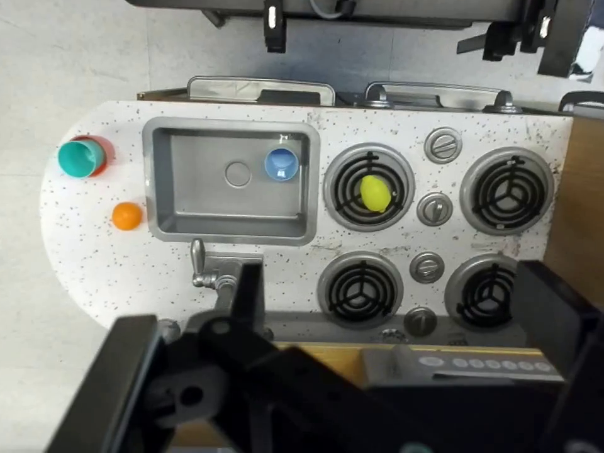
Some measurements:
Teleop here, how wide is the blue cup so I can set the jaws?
approx. 49 millimetres

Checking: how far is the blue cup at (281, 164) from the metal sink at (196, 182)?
approx. 158 millimetres

